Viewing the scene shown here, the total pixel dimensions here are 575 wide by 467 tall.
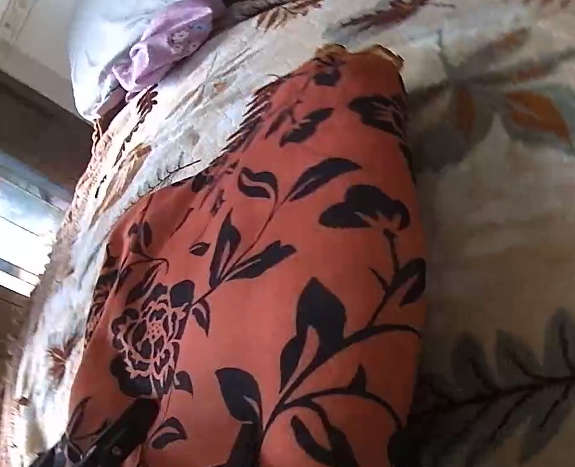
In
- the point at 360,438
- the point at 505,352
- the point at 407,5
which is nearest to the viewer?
the point at 360,438

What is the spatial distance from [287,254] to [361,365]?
0.169ft

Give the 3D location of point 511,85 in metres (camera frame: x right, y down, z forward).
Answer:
(0.129, -0.099, 0.197)

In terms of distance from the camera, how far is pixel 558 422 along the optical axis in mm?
97

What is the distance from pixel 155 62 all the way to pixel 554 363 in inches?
25.15

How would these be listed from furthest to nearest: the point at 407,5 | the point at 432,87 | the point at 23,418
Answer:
the point at 23,418 > the point at 407,5 > the point at 432,87

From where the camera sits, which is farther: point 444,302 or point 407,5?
point 407,5

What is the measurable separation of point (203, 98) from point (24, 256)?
807mm

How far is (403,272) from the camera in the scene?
0.12m

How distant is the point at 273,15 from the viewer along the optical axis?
1.668 ft

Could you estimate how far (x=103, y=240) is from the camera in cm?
48.8

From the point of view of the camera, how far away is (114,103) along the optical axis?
0.72 meters

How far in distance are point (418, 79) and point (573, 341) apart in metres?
0.20

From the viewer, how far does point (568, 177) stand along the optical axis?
0.15 m

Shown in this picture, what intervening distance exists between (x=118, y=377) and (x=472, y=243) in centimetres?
21.0

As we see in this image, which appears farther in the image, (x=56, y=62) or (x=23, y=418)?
(x=56, y=62)

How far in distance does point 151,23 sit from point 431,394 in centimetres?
68.5

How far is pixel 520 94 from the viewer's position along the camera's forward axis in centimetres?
18.9

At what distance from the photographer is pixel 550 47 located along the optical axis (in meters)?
0.19

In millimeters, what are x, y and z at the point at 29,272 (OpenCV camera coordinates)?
(-744, 62, 949)

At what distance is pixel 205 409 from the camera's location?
0.457ft

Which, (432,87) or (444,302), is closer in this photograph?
(444,302)

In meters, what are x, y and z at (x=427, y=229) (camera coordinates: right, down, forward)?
(0.067, -0.004, 0.180)
